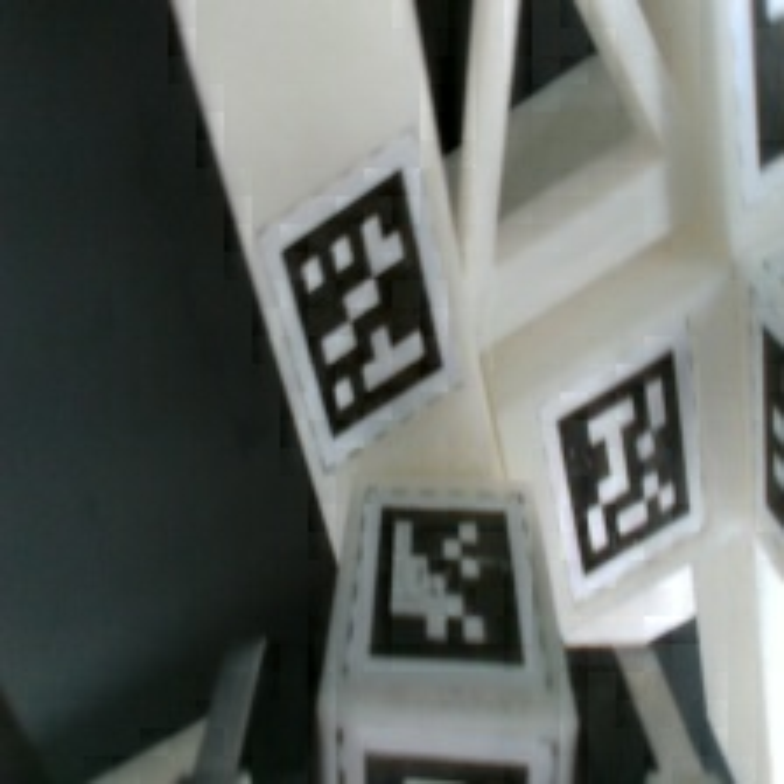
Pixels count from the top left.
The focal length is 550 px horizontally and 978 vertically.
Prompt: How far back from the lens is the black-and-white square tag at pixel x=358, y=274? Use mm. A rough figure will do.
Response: 84mm.

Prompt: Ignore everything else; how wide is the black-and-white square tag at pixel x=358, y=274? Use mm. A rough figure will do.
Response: 25mm.

